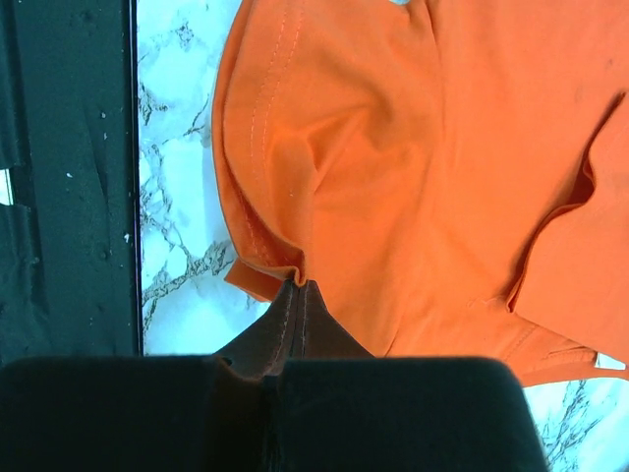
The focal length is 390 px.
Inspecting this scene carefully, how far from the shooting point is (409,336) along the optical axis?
231 millimetres

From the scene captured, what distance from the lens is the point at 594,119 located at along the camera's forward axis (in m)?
0.220

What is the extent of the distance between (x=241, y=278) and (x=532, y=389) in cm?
24.7

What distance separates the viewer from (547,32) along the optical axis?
0.197 metres

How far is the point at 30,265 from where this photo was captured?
181 millimetres

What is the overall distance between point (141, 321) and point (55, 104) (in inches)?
4.34

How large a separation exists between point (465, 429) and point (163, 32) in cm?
18.3

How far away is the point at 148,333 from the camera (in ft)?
0.678

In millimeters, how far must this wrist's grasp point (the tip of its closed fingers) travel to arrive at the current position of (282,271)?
15

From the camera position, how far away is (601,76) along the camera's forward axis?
0.213 metres

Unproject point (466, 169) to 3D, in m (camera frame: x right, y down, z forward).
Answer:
(0.082, -0.038, 0.211)

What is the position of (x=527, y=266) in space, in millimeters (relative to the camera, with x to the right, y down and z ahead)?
(128, 18, 234)

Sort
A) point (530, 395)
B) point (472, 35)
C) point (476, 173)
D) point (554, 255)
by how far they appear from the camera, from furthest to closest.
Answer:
point (530, 395) → point (554, 255) → point (476, 173) → point (472, 35)

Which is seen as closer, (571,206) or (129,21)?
(129,21)

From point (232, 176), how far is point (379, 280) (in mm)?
98

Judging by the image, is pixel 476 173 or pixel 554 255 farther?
pixel 554 255

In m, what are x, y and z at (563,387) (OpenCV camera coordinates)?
(0.195, 0.119, 0.302)

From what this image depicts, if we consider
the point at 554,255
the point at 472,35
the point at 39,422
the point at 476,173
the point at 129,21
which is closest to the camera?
the point at 39,422

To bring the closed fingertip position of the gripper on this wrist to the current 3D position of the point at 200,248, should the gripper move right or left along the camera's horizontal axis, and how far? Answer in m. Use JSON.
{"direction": "left", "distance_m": 0.054}

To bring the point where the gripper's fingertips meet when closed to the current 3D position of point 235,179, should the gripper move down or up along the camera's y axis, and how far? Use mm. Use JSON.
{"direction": "up", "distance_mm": 47}

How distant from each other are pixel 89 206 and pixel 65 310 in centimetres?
5.7

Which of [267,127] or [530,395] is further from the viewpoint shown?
[530,395]

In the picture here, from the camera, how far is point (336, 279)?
0.213 metres

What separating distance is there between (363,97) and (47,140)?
0.465ft

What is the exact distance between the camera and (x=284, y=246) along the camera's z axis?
172 millimetres

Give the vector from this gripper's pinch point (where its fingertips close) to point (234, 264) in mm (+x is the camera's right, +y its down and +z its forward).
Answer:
(-35, -7, 43)

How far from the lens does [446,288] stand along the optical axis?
0.233 meters
